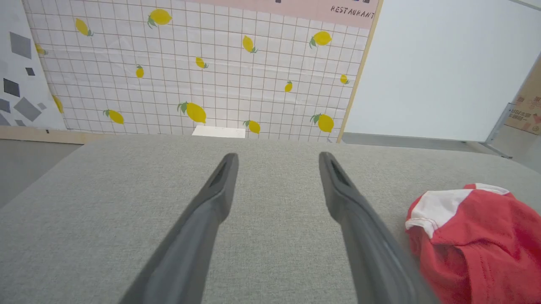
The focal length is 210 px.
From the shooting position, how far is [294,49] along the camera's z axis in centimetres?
80.8

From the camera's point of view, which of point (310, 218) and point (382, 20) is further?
point (382, 20)

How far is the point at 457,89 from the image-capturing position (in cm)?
111.8

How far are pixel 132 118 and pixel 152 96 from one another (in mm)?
150

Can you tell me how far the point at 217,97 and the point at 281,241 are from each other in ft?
2.47

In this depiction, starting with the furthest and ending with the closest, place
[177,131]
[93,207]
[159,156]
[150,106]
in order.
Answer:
[177,131] > [150,106] > [159,156] > [93,207]

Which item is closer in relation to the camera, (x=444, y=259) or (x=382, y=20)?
(x=444, y=259)

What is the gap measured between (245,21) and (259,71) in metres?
0.18

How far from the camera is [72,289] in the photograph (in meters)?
0.17

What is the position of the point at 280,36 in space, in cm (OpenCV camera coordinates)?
(4.6, -40.9, 78.1)

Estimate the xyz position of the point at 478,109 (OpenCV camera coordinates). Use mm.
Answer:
(1272, -206, 1194)

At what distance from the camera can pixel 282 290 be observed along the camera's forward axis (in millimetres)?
190

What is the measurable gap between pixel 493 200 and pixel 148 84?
39.47 inches

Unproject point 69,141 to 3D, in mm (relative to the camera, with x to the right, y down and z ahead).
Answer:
(-931, -13, 934)

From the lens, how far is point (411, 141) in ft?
4.19

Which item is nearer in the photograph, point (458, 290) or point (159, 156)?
point (458, 290)

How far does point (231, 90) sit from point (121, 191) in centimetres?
65.9

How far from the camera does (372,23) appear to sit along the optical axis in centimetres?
78.2

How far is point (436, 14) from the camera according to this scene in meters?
0.92

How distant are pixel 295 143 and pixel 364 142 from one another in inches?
37.79

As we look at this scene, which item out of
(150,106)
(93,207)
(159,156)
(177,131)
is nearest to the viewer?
(93,207)

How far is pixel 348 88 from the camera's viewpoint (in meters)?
0.90

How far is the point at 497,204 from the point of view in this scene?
8.30 inches
